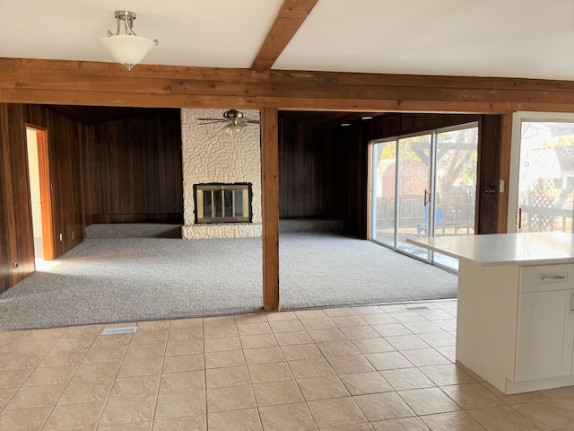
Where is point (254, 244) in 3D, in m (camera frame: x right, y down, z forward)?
(-0.59, 0.52, 7.67)

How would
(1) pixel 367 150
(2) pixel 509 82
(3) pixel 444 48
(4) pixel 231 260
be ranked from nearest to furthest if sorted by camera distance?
1. (3) pixel 444 48
2. (2) pixel 509 82
3. (4) pixel 231 260
4. (1) pixel 367 150

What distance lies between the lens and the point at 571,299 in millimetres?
2551

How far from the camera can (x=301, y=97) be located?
3.86 meters

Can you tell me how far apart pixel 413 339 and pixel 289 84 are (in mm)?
2402

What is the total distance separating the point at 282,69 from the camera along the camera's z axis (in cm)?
379

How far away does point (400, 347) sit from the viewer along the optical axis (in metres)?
3.20

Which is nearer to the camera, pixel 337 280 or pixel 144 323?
pixel 144 323

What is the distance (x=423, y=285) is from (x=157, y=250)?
14.3 feet

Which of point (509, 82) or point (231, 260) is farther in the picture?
point (231, 260)

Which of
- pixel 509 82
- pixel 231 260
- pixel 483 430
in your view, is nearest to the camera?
pixel 483 430

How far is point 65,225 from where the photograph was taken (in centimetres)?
706

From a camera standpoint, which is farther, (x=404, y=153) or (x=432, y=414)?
(x=404, y=153)

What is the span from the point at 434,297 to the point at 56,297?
3935 mm

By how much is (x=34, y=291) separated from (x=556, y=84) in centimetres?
590

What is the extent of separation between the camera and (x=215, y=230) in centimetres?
842

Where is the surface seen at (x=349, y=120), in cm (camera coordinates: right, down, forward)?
(117, -178, 803)

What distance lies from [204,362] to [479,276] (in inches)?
76.1

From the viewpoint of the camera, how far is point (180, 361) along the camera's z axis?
2986 mm

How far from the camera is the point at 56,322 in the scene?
12.2ft

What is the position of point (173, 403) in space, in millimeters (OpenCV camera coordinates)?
(-648, 1073, 2443)

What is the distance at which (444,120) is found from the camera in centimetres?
545

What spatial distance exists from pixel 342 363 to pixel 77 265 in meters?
4.57
